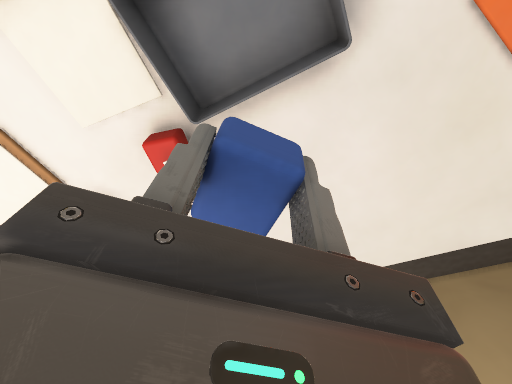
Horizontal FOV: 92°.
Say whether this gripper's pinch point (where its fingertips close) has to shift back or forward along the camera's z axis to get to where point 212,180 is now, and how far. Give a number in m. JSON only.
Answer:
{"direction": "back", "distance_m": 0.024}

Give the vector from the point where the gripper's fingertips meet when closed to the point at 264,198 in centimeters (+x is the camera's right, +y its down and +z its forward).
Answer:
(0.6, 2.6, -1.9)

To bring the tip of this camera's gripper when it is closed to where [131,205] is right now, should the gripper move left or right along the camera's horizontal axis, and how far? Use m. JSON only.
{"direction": "left", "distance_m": 0.030}

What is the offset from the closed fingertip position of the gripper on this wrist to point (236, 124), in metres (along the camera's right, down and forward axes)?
(-0.009, -0.013, -0.021)

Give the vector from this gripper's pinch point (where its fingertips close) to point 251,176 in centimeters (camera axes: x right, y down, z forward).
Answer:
(-0.1, 1.5, -2.7)

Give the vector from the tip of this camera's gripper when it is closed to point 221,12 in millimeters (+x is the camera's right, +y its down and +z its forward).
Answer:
(-34, -160, 99)

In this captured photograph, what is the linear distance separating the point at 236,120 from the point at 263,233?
2.66 inches

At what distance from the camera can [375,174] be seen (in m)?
0.36

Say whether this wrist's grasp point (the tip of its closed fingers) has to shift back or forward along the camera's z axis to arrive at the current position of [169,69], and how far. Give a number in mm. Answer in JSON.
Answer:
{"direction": "forward", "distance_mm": 116}

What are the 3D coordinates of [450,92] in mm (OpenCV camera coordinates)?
(231, -118, 292)

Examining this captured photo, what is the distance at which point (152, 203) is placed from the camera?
0.08 metres

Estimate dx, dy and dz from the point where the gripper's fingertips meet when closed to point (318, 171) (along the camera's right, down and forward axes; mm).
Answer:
(94, -8, 215)

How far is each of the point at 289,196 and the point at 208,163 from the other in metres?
0.05

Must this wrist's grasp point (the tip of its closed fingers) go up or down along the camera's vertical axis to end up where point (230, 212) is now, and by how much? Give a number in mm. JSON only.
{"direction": "down", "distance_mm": 35}

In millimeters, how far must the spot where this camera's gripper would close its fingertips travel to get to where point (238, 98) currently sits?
141

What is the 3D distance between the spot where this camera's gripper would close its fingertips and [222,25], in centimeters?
18.8

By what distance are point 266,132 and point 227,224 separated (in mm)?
58

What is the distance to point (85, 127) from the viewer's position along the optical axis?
339mm

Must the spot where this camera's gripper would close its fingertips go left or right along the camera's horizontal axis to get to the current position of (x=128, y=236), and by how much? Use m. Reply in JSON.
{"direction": "left", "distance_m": 0.028}

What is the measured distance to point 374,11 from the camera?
0.815 feet
